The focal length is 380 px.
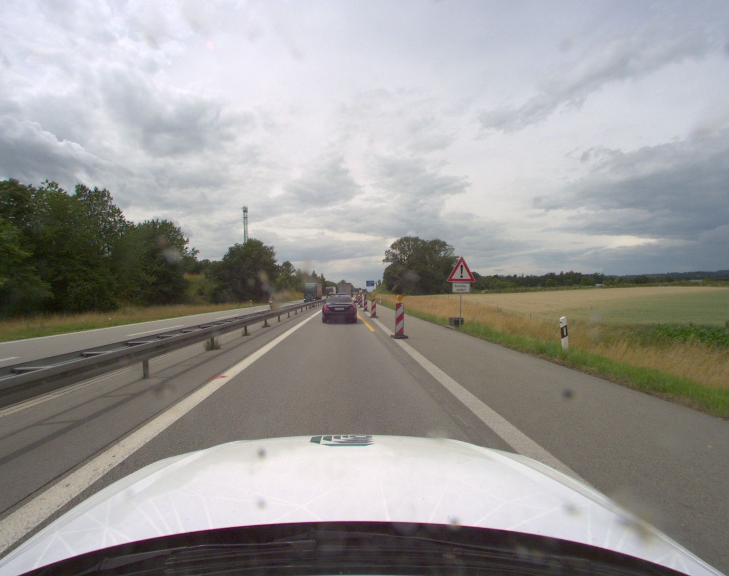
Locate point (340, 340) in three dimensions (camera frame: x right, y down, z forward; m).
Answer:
(-0.82, 1.70, 12.26)

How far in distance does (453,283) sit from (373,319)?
701 centimetres

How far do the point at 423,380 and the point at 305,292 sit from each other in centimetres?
7226

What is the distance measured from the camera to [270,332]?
15.4 meters

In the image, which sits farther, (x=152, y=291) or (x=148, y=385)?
(x=152, y=291)

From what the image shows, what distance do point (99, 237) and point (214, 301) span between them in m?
27.8

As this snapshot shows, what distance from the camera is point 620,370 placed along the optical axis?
22.5ft

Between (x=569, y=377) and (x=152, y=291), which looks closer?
(x=569, y=377)

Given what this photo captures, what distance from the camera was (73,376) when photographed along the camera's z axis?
4.86 metres

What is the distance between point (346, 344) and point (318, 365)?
339 cm

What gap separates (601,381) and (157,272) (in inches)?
2680

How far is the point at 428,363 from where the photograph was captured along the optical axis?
8.26 m

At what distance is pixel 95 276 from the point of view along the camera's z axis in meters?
39.9

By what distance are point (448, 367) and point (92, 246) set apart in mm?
49357

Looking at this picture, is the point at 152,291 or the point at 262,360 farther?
the point at 152,291

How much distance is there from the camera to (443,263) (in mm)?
15870

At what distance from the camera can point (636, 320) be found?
32657 mm

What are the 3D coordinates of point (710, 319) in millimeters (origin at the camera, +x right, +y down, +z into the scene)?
(27750, 2483, 32830)

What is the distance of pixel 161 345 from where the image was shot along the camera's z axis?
742cm

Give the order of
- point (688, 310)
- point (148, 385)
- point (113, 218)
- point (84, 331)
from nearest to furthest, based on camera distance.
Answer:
point (148, 385) → point (84, 331) → point (688, 310) → point (113, 218)

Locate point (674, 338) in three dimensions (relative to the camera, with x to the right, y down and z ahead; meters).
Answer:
(14.87, 2.40, 19.52)

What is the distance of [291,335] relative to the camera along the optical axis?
13777 mm

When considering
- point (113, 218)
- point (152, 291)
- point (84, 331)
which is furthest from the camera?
point (152, 291)
